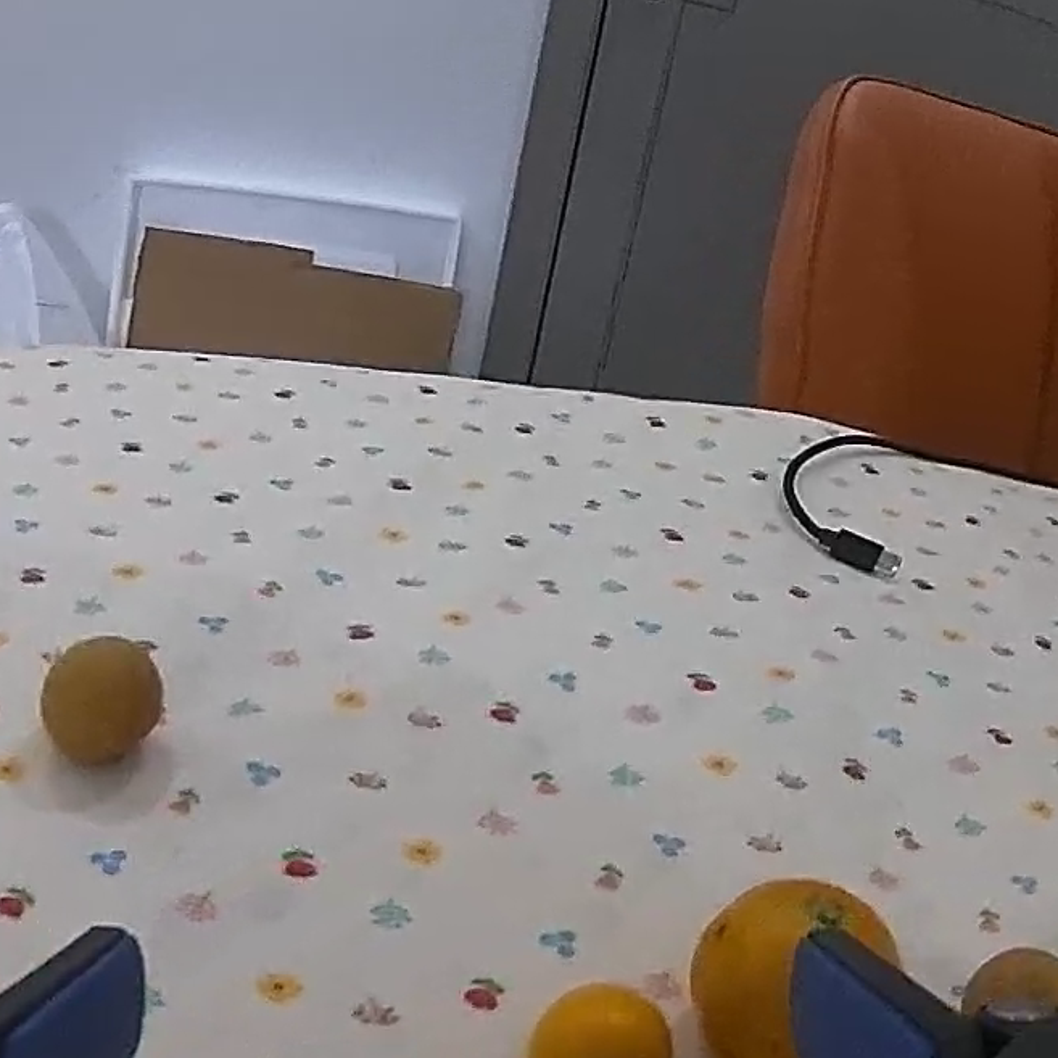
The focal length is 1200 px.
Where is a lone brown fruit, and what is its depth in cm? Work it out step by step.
Position in the image: (100, 699)
Edges: (102, 635), (102, 768)
Size in pixels = 768 - 635 = 133 px
True size ≈ 2.8 cm
Depth = focal length * true size / size in pixels = 1200 * 2.8 / 133 = 25.3 cm
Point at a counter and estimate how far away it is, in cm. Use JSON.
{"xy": [487, 619], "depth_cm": 32.1}
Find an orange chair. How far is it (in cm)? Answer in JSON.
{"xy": [1034, 297], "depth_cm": 61.2}
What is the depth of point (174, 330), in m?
1.577
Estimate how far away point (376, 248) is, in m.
1.569
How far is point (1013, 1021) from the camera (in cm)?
9.8
